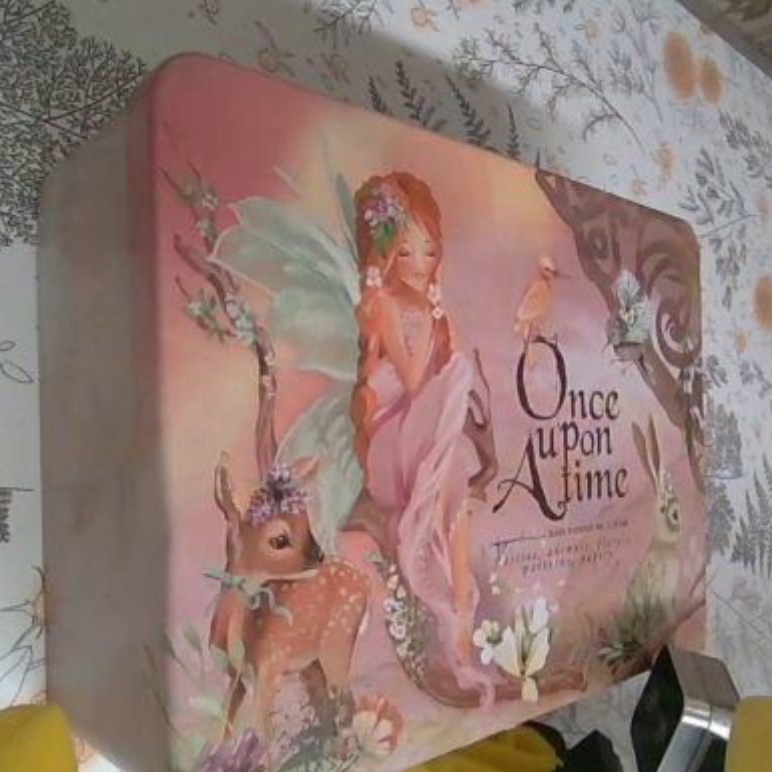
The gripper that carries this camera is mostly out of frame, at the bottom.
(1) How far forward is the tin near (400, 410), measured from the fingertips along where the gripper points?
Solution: 12.6 centimetres.
